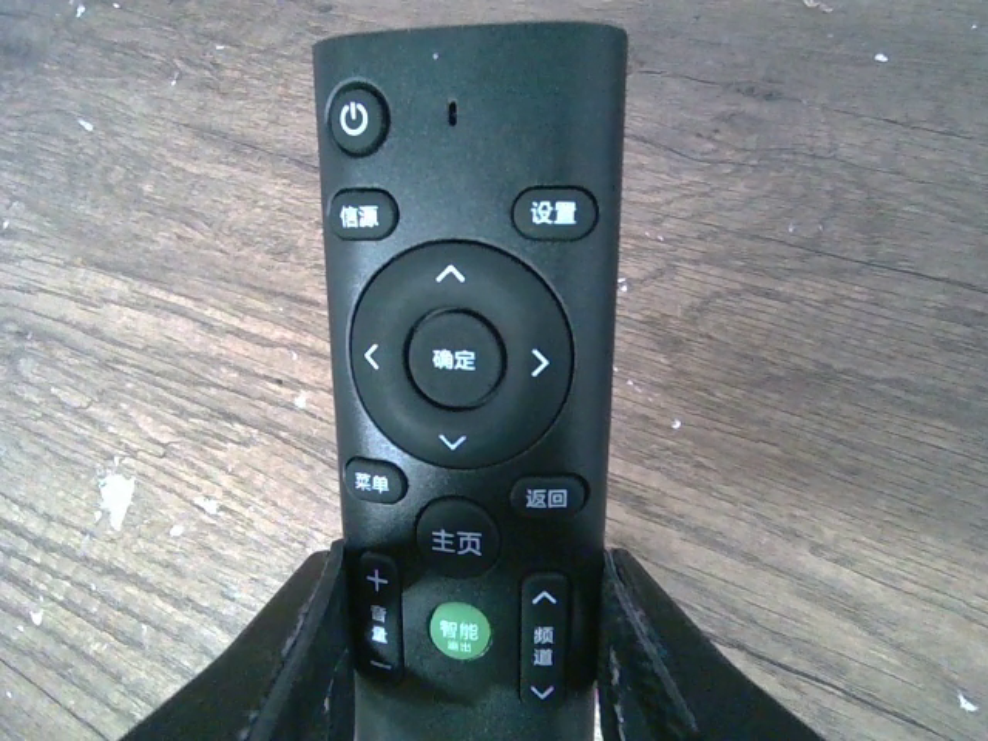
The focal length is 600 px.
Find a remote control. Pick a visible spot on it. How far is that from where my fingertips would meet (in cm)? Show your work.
Where the fingertips would meet: pixel (501, 588), depth ≈ 9.5 cm
Remote control: pixel (471, 139), depth ≈ 7.0 cm
Forward = object depth - fingertip depth = 7.0 - 9.5 = -2.5 cm
Right of the fingertips ≈ -0.4 cm
Down from the fingertips ≈ -6.1 cm
Straight-line distance = √(forward² + right² + down²) = √((-2.5)² + (-0.4)² + (-6.1)²) = 6.6 cm
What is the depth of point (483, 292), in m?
0.074
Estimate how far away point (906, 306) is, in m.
0.163
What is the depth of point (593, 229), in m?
0.072
